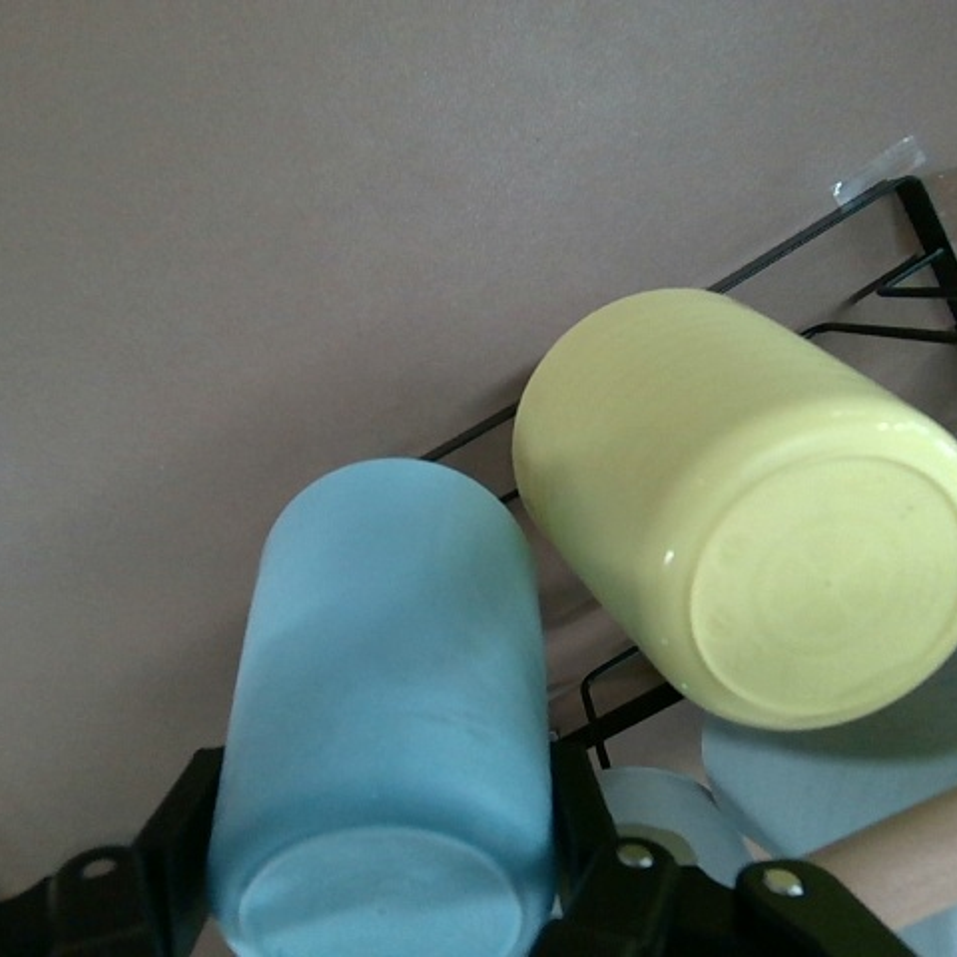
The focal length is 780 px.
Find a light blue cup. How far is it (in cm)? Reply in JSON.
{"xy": [383, 822], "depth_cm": 11.3}
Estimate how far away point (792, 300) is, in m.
0.264
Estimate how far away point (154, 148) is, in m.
0.253
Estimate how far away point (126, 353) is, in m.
0.271
